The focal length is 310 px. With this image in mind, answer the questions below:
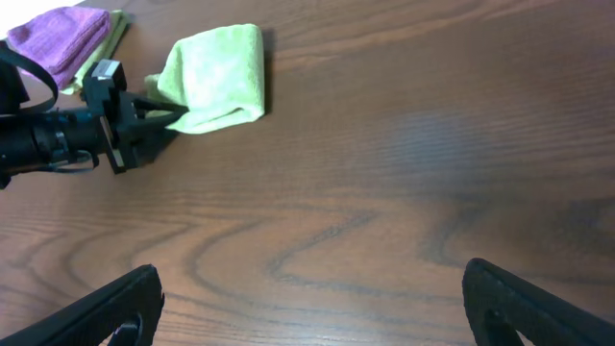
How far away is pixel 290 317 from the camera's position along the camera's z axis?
0.861 feet

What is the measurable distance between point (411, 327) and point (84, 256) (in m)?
0.393

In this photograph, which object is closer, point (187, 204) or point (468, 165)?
point (468, 165)

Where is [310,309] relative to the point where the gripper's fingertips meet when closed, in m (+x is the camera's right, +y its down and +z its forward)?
(0.005, 0.080, 0.163)

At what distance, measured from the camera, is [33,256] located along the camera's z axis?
43.1cm

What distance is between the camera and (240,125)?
1.194 feet

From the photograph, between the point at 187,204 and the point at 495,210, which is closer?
the point at 495,210

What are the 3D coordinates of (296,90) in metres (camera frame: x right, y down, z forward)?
(-0.009, -0.090, 0.349)

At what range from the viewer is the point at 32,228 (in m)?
0.455

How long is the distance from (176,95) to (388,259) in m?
0.312

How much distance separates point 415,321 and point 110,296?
21.3cm

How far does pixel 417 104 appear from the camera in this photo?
0.286 metres

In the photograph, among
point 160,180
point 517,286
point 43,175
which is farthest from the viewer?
point 43,175

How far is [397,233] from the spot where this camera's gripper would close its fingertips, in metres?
0.176

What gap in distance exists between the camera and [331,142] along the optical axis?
30.7 centimetres

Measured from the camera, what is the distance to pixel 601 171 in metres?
0.214

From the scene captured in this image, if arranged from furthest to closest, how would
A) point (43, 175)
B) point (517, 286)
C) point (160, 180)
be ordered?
point (43, 175) → point (160, 180) → point (517, 286)

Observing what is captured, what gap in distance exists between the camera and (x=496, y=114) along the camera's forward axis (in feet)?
0.837

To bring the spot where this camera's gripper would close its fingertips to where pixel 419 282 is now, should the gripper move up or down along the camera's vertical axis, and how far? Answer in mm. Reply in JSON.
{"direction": "down", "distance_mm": 48}

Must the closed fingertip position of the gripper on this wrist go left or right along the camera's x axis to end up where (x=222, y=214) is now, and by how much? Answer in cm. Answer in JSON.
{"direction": "left", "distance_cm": 8.6}

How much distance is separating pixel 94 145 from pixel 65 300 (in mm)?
200

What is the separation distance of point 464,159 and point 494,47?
0.111 m

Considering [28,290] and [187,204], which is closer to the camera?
[187,204]

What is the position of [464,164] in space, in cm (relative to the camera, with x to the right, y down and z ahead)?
(12.9, -0.6, 25.1)

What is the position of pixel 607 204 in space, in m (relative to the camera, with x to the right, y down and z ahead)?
(0.203, 0.022, 0.207)

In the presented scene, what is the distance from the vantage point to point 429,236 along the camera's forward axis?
243 mm

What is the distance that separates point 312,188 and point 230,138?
127mm
